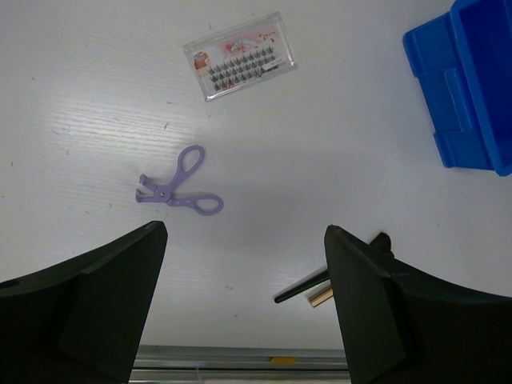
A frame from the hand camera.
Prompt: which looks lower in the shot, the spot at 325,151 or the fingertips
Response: The fingertips

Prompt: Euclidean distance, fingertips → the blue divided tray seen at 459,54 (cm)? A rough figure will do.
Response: 32 cm

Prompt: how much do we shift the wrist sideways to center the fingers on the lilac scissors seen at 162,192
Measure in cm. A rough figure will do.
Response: Left by 10 cm

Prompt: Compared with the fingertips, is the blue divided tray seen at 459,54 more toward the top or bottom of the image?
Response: Top

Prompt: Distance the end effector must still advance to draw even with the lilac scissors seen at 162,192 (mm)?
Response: 151 mm

